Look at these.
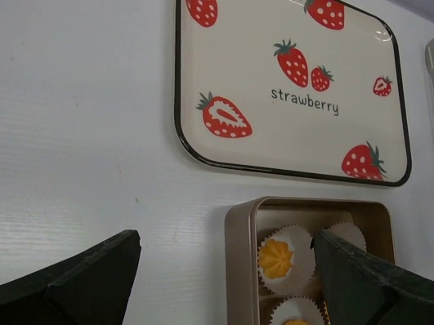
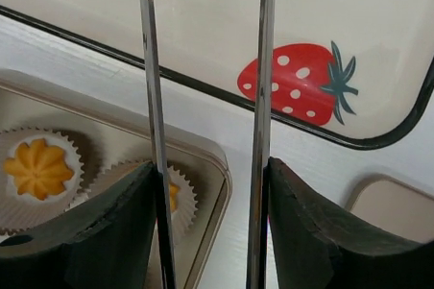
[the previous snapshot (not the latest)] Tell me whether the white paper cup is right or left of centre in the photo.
Right

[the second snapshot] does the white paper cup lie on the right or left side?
Left

